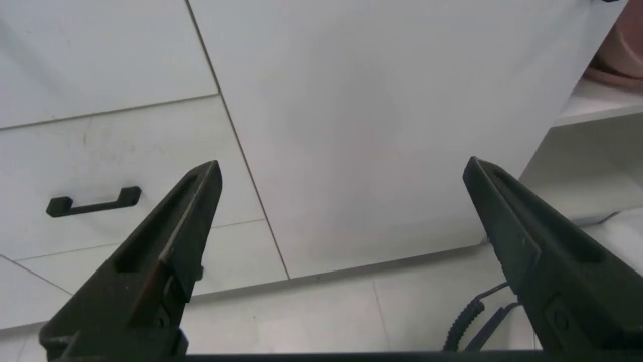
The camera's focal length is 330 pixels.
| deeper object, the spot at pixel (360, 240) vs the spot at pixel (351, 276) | the spot at pixel (351, 276) |
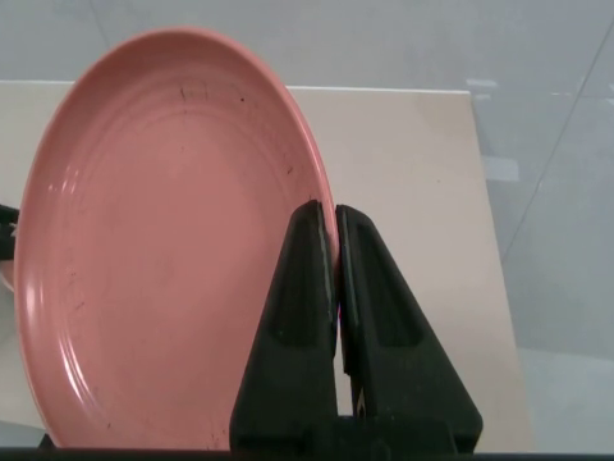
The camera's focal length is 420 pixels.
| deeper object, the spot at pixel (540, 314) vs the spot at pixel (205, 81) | the spot at pixel (540, 314) |
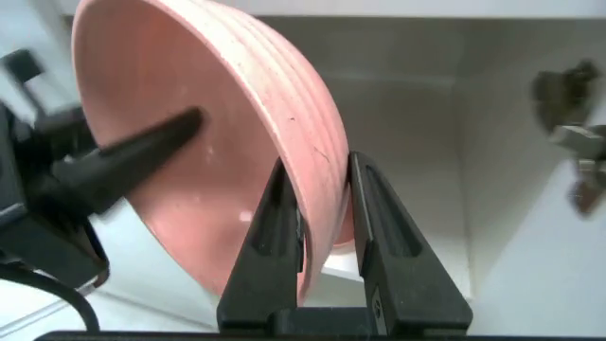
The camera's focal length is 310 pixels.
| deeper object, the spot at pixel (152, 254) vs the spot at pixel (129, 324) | the spot at pixel (129, 324) |
